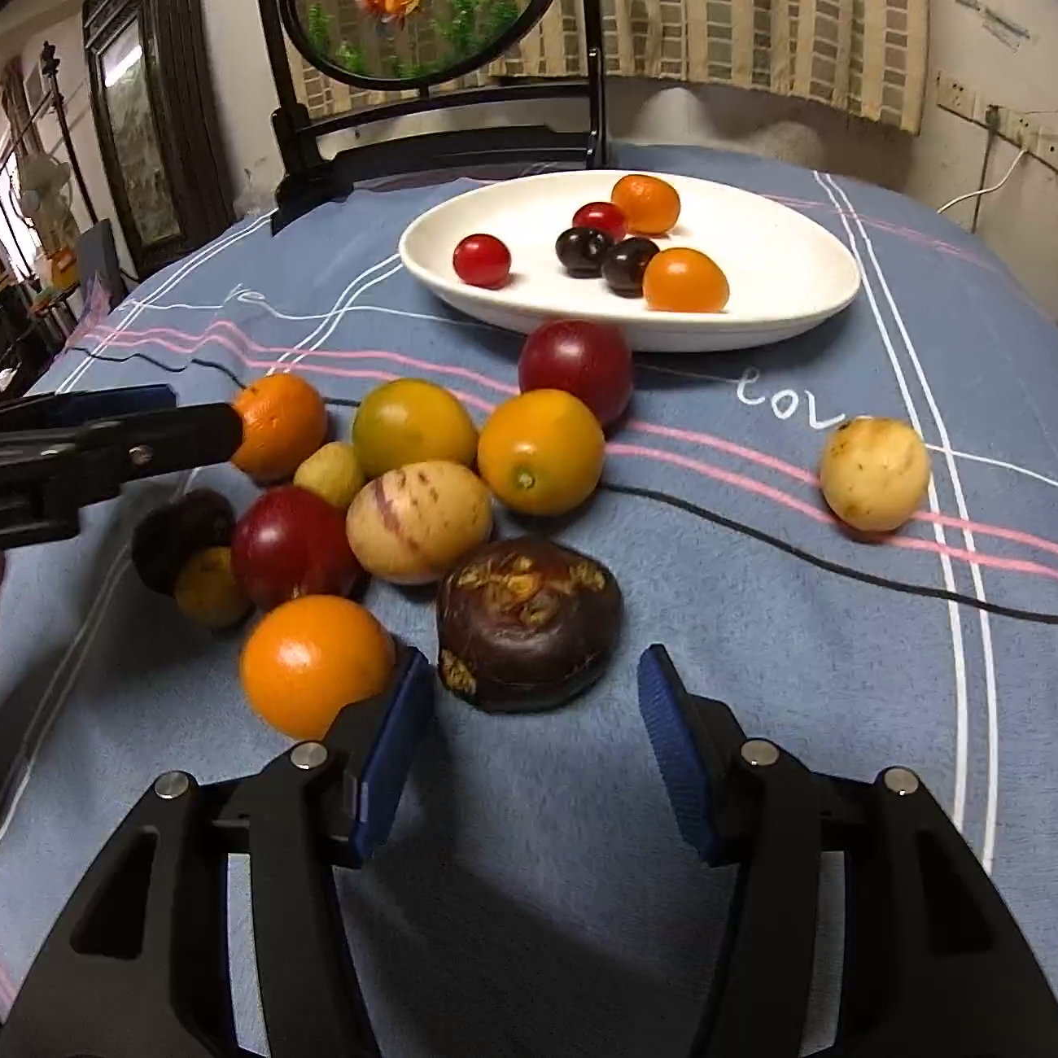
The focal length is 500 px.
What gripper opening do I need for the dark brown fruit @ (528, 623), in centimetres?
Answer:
4.4 cm
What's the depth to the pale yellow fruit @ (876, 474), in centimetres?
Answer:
12.3 cm
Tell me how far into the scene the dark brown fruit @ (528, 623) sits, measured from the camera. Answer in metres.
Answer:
0.110 m
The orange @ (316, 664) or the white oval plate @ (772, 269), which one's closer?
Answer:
the orange
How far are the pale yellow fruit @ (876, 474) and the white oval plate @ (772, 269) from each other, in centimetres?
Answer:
18.1 cm
